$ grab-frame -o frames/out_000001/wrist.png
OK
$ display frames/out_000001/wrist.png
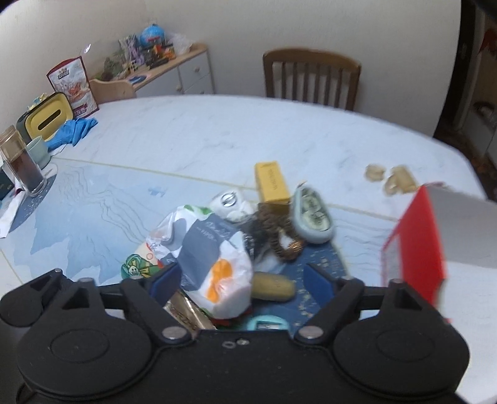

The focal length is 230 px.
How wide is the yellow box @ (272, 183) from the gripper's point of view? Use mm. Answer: About 35mm.
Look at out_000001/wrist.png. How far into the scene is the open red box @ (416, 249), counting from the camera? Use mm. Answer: About 153mm.
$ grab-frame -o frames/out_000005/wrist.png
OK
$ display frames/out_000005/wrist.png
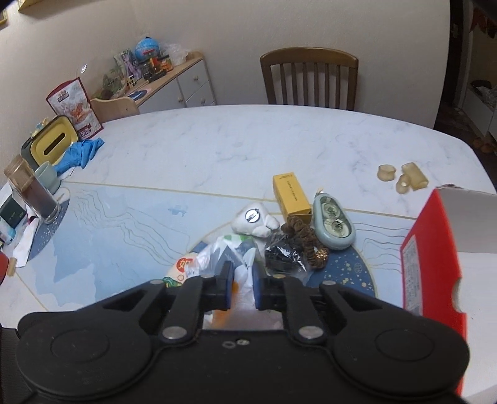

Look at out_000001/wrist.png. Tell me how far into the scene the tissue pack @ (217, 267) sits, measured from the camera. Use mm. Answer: About 178mm.
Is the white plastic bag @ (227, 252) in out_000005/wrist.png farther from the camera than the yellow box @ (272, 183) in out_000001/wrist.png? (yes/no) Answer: No.
